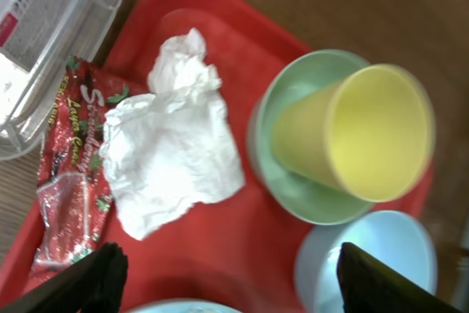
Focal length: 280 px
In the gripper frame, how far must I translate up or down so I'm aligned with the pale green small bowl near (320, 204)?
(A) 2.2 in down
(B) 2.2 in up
A
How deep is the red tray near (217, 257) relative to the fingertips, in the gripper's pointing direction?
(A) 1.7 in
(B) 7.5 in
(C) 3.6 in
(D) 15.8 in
C
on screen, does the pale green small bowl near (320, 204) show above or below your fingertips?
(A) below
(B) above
B
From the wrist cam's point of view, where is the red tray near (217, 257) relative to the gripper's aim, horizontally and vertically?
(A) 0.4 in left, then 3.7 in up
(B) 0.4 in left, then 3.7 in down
B
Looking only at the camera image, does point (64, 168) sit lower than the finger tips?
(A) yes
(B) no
B
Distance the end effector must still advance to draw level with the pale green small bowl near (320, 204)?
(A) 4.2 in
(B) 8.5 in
A
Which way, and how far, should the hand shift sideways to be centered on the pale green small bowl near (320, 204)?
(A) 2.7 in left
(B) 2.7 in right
B
